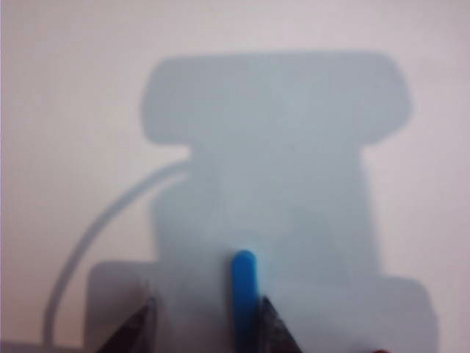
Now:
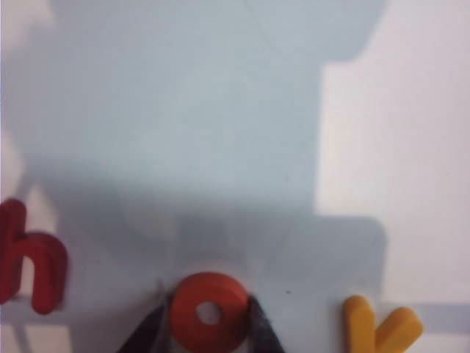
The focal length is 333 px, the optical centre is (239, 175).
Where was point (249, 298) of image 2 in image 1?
on the gripper
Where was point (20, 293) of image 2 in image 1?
out of view
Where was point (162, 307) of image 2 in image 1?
on the gripper
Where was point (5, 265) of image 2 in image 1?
out of view
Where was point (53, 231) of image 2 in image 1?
out of view
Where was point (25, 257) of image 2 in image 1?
out of view
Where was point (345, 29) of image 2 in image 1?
out of view
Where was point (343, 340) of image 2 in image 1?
out of view
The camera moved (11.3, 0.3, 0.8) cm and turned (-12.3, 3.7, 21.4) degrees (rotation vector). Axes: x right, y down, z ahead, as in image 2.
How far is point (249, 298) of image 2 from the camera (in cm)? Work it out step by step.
Match in image 1: it moves with the camera, so can't triangulate
Depth ≈ 10.1 cm
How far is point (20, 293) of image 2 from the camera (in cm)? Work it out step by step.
Match in image 1: out of view, so can't triangulate
Depth ≈ 10.3 cm
